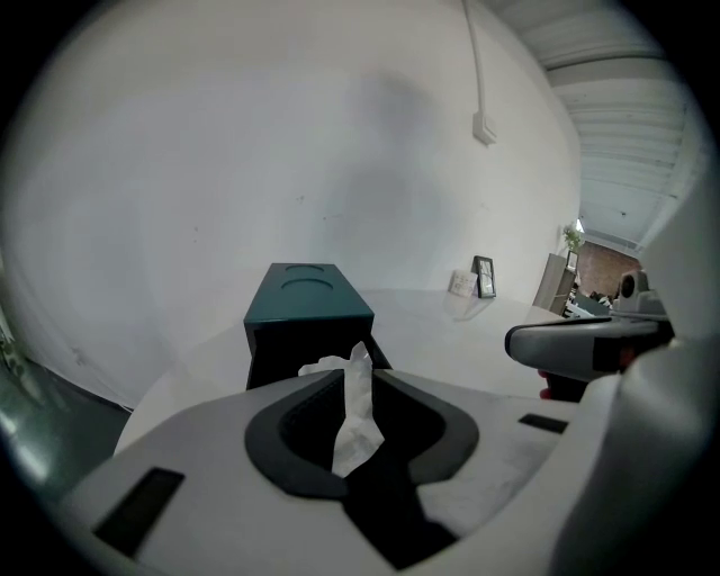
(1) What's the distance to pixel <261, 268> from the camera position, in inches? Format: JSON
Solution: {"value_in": 13.8}
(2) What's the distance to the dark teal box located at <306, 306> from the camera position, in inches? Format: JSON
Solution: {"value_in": 8.0}
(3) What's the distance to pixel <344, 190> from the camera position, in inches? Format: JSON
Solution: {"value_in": 13.6}
